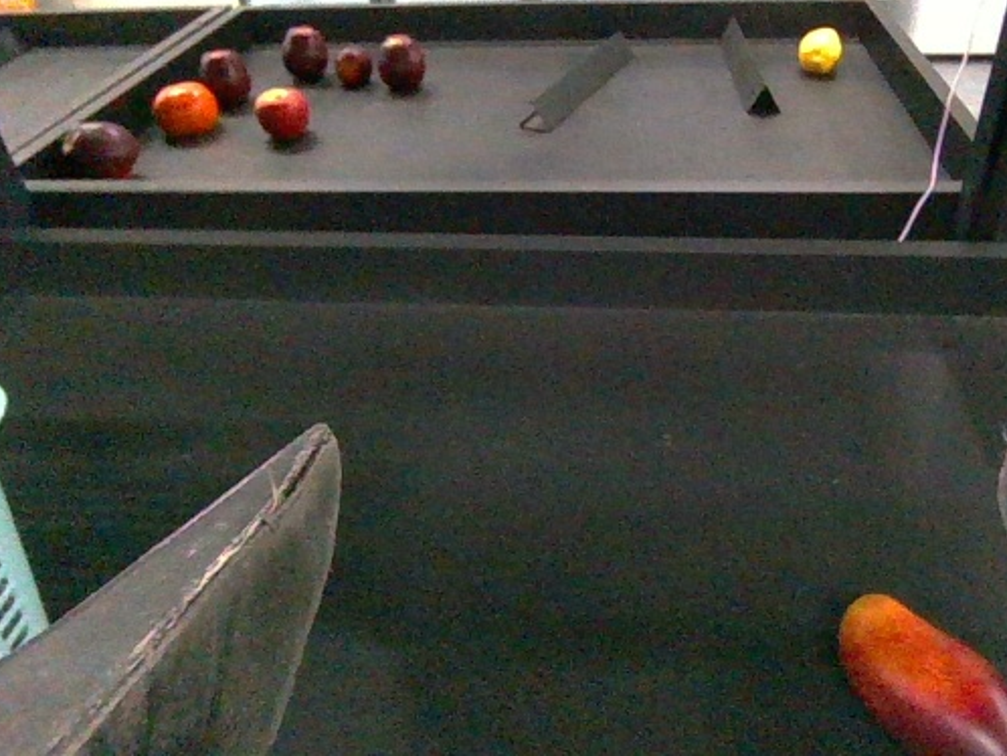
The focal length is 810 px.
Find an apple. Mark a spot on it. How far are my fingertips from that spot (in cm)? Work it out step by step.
Where the fingertips would meet: at (666, 461), depth ≈ 10.0 cm
Apple: at (282, 110), depth ≈ 115.2 cm
Ahead = object depth - fingertip depth = 115.2 - 10.0 = 105.2 cm
Right of the fingertips ≈ -46.9 cm
Down from the fingertips ≈ -26.7 cm
Total distance = sqrt(ahead^2 + right^2 + down^2) = sqrt(105.2^2 + (-46.9)^2 + (-26.7)^2) = 118.2 cm
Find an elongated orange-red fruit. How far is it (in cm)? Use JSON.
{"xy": [929, 686], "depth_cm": 43.4}
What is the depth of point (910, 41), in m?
1.285
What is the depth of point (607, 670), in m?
0.496
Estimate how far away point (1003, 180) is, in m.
0.754
